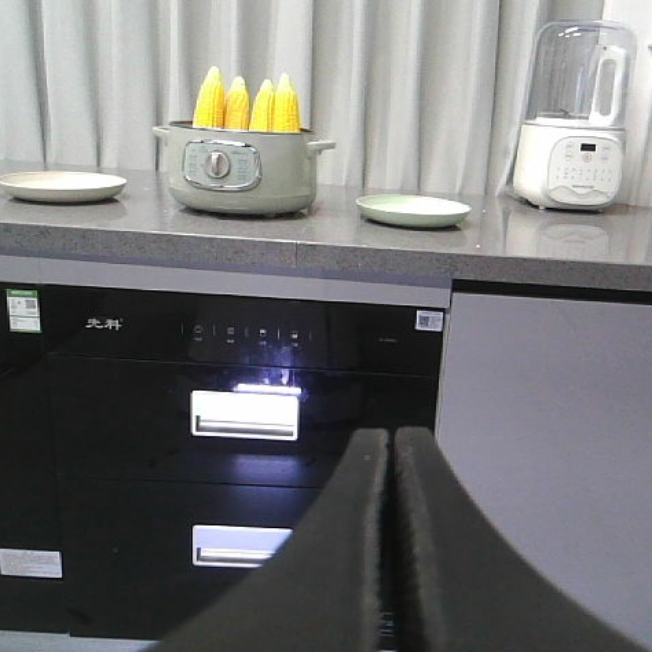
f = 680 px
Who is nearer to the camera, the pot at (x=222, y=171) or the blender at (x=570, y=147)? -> Going with the pot.
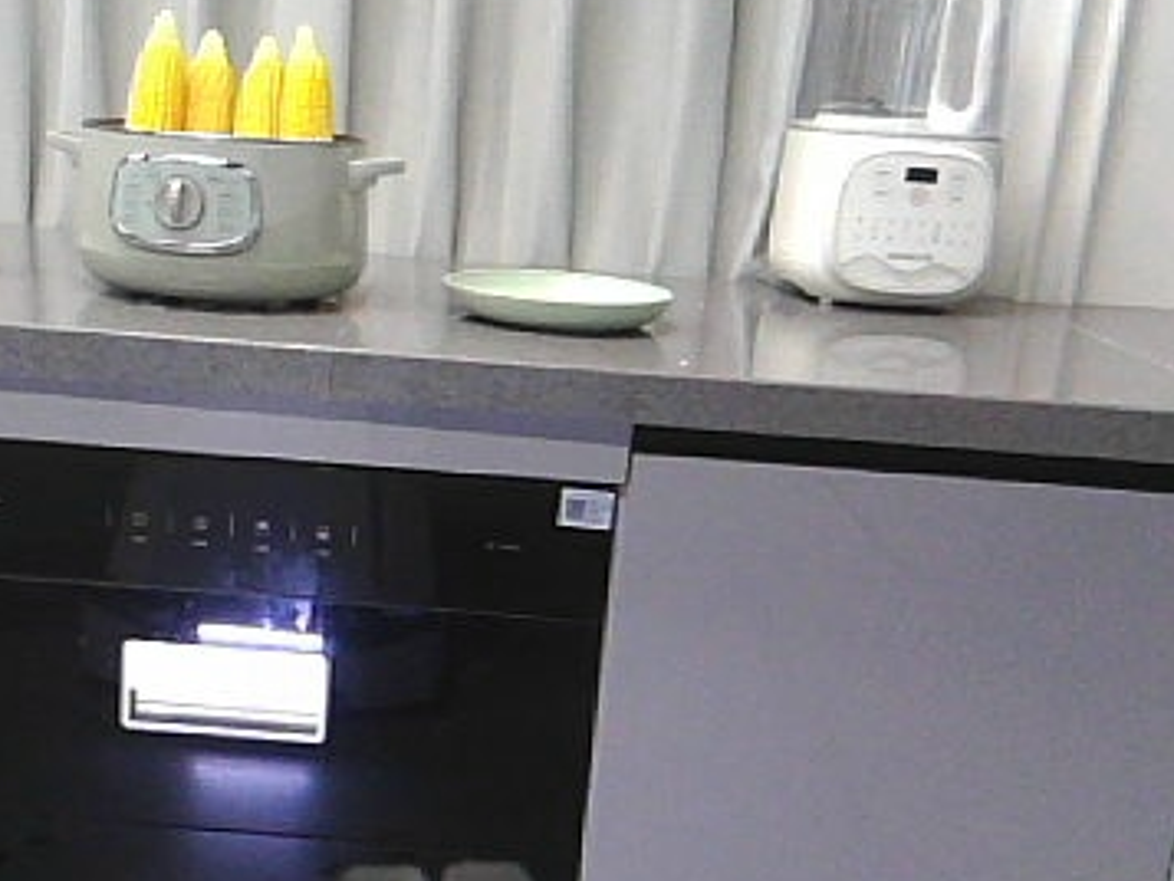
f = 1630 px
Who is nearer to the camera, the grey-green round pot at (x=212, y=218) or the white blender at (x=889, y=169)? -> Going with the grey-green round pot.
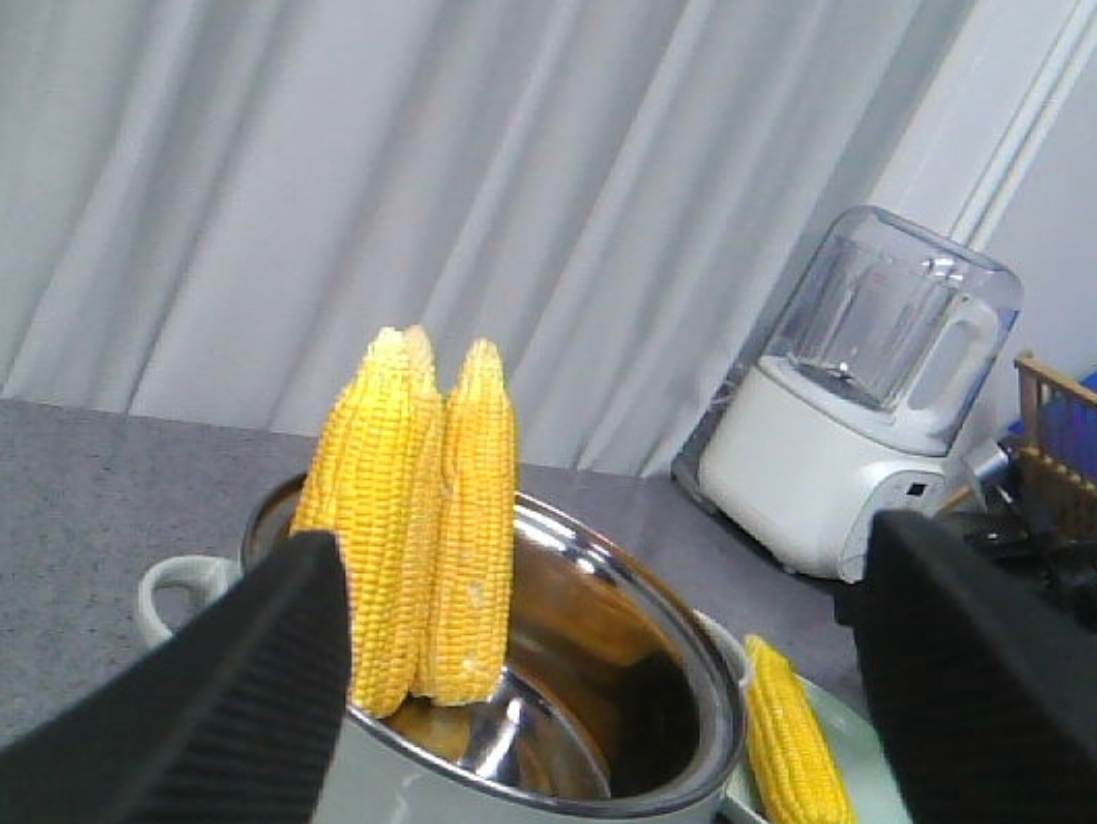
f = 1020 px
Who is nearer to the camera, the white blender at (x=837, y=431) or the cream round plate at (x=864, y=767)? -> Going with the cream round plate.
